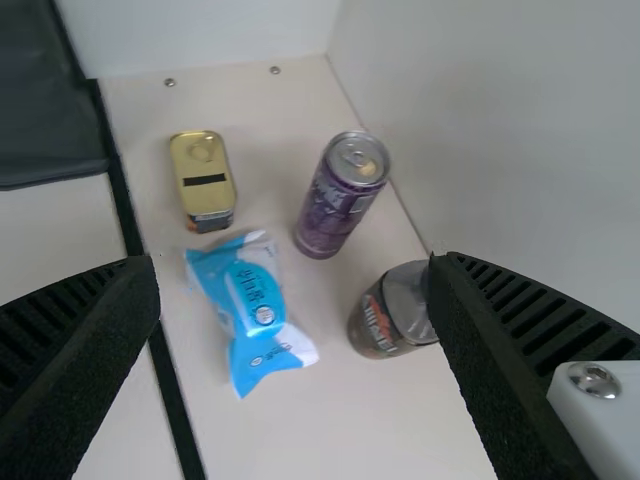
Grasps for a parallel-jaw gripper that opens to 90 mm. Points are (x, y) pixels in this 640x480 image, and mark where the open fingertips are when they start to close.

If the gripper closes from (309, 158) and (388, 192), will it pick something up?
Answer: Yes

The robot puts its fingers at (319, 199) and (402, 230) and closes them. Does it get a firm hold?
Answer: No

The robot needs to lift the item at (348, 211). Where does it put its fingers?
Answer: [[307, 157], [388, 200]]

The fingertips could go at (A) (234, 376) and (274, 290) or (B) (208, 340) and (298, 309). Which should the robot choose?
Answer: B

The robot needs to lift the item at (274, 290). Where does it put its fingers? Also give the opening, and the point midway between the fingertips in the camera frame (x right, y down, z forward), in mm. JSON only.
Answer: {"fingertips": [[203, 314], [287, 286]], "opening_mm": 81, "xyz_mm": [-68, 55, 363]}

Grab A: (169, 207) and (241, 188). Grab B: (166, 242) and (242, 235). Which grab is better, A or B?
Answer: A

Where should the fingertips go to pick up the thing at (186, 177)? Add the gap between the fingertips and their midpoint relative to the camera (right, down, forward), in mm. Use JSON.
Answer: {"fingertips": [[166, 191], [239, 182]], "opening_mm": 77, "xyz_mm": [-126, -57, 423]}

